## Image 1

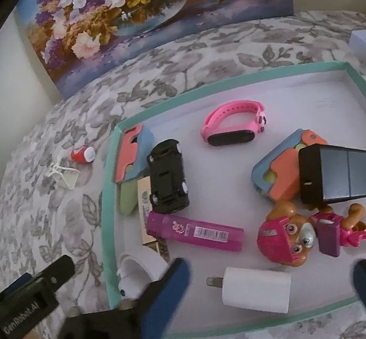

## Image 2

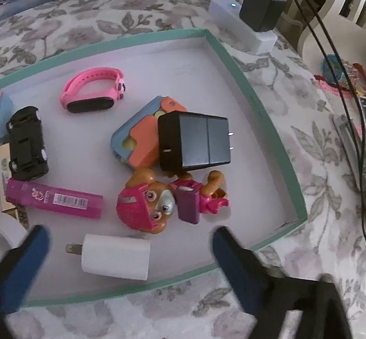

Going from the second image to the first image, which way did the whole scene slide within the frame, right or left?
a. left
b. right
b

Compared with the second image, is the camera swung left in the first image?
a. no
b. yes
b

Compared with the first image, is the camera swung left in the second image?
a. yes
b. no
b

